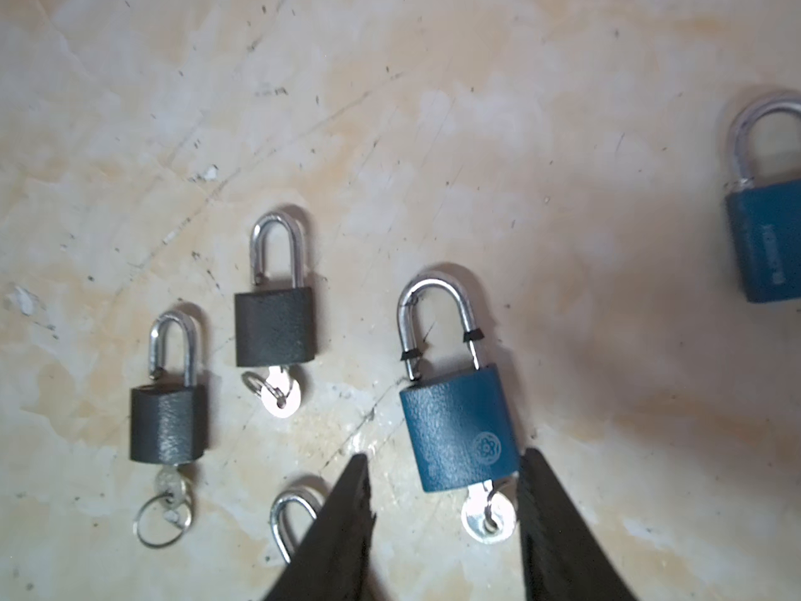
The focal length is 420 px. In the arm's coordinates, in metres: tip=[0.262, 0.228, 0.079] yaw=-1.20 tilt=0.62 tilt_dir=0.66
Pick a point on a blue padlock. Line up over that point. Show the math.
Blue padlock: pixel (455, 410)
Where the gripper would land: (468, 413)
Offset right in the picture ≈ -0.005 m
Offset up in the picture ≈ 0.002 m
Picture right, in the arm's axes = (cos(yaw), sin(yaw)) = (cos(-1.20), sin(-1.20)) = (0.362, -0.932)
Picture up, in the arm's axes = (-sin(yaw), cos(yaw)) = (0.932, 0.362)
Move = offset right × picture right + offset up × picture up = -0.005 × (0.362, -0.932) + 0.002 × (0.932, 0.362) = (0.000, 0.005) m
Goal = tip + move = (0.262, 0.228) + (0.000, 0.005) = (0.262, 0.233) m
Length of the move = √(0.000² + 0.005²) = 0.005 m
Already lined up (within 0.02 m)? 0.005 < 0.02, so yes
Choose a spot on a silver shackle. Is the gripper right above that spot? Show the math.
Silver shackle: pixel (783, 101)
Where the gripper would land: (468, 413)
Offset right in the picture ≈ 0.108 m
Offset up in the picture ≈ 0.099 m
Picture right, in the arm's axes = (cos(yaw), sin(yaw)) = (cos(-1.20), sin(-1.20)) = (0.362, -0.932)
Picture up, in the arm's axes = (-sin(yaw), cos(yaw)) = (0.932, 0.362)
Move = offset right × picture right + offset up × picture up = 0.108 × (0.362, -0.932) + 0.099 × (0.932, 0.362) = (0.131, -0.065) m
Goal = tip + move = (0.262, 0.228) + (0.131, -0.065) = (0.393, 0.163) m
Length of the move = √(0.131² + (-0.065)²) = 0.146 m
Lined up (within 0.02 m)? 0.146 ≥ 0.02, so no
